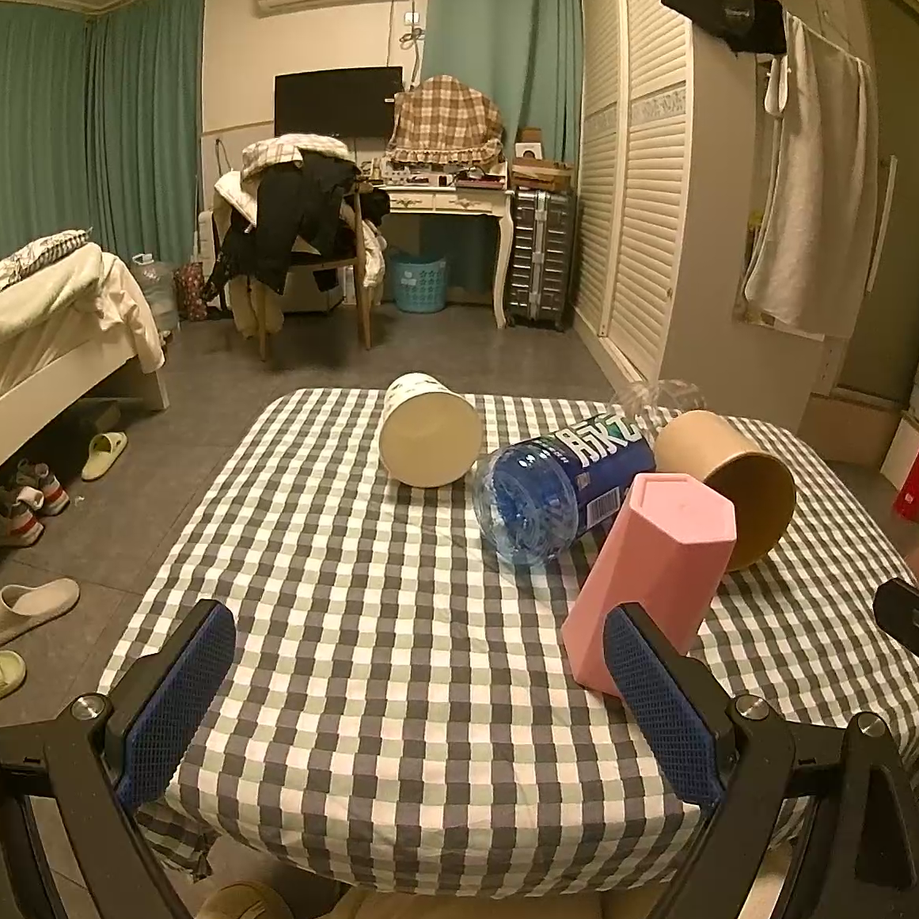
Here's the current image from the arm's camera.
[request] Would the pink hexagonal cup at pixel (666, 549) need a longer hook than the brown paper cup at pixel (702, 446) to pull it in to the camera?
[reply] No.
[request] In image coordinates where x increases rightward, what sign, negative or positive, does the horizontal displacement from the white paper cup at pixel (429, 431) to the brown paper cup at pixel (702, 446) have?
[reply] Positive.
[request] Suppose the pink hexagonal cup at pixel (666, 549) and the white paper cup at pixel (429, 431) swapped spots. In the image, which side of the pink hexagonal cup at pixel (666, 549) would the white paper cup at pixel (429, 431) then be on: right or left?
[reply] Right.
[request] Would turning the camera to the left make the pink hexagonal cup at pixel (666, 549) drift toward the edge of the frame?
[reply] Yes.
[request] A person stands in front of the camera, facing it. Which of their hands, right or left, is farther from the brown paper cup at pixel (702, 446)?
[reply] Right.
